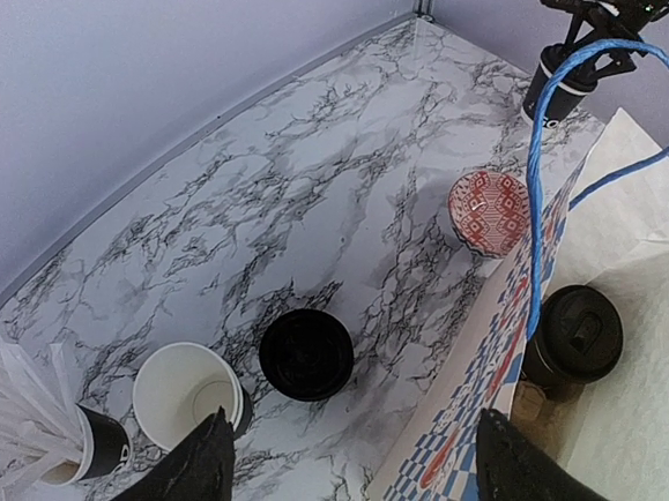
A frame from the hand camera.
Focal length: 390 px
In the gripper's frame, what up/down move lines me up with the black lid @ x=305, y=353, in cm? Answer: 17.8 centimetres down.
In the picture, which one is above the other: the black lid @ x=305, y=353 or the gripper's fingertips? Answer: The black lid @ x=305, y=353.
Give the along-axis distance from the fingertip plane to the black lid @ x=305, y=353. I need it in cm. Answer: Around 22.6 centimetres.
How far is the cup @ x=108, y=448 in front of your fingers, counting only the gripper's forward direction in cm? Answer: Around 10.7 centimetres.
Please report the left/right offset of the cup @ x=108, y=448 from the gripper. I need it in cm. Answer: 23.1 centimetres left.
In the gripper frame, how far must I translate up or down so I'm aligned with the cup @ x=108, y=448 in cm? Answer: 21.7 centimetres down.
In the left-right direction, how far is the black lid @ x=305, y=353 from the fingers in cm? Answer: 4.6 centimetres left.
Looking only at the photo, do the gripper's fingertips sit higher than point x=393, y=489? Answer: Yes.
